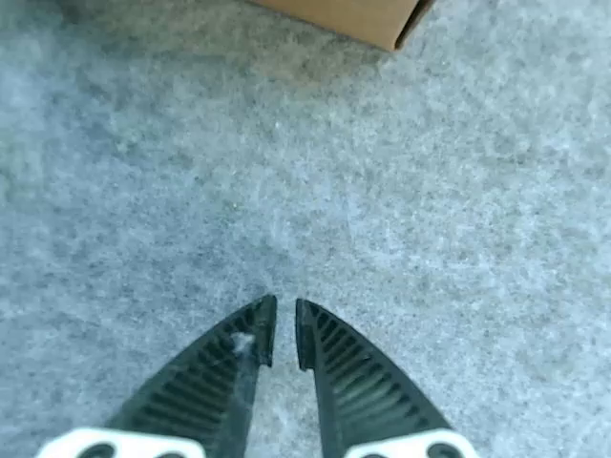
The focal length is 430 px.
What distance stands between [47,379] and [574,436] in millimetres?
163

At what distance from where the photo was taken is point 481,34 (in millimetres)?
149

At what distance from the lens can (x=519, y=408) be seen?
0.454 ft

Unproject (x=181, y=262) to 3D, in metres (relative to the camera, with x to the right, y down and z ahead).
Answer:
(-0.041, 0.010, 0.131)

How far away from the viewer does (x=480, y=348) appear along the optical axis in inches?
5.47

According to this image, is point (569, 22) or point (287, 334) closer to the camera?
point (287, 334)

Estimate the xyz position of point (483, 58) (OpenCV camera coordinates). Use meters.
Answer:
(0.057, -0.058, 0.148)

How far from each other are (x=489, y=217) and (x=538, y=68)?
2.20 inches

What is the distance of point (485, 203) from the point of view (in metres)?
0.143

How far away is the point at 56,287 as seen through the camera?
126 mm

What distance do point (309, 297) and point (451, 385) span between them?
5.3 cm

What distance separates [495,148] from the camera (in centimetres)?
14.6

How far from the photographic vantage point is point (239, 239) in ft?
0.437

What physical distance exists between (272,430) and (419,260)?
0.069m

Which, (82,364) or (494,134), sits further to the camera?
(494,134)

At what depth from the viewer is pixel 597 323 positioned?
144mm

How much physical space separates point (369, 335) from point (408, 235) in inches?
1.35

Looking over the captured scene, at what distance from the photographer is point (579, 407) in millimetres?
140

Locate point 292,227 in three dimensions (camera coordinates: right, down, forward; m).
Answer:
(-0.008, -0.001, 0.135)

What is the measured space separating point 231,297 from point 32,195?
0.216ft
